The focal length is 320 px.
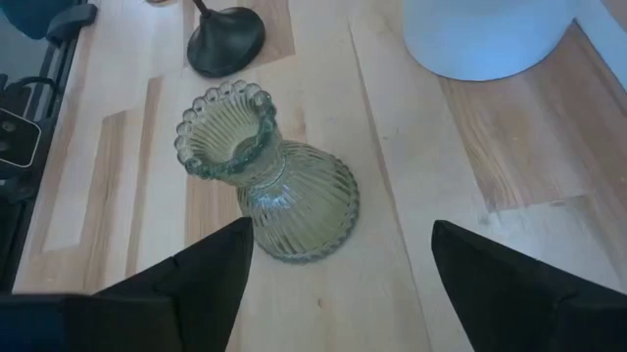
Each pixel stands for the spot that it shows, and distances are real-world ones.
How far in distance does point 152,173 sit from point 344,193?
148mm

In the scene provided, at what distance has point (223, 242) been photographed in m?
0.08

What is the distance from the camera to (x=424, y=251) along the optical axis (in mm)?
163

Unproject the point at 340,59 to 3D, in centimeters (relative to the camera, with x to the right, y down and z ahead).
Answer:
(1.9, -8.3, 22.2)

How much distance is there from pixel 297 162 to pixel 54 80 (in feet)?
0.99

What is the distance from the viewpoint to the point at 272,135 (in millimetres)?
108

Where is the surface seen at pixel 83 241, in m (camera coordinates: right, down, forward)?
(-0.165, 0.046, 0.227)

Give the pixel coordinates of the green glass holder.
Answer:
[269,191]

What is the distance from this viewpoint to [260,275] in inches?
7.20

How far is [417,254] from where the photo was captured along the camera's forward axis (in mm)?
163

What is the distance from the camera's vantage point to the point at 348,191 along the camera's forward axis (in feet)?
0.57

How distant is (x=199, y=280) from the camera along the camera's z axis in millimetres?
67

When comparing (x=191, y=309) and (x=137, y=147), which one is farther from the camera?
(x=137, y=147)

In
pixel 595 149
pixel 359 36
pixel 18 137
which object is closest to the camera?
pixel 595 149

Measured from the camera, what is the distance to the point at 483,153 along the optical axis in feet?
0.56

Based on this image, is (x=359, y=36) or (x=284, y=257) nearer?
(x=284, y=257)

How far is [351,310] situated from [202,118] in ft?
0.39

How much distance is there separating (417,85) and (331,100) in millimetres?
55
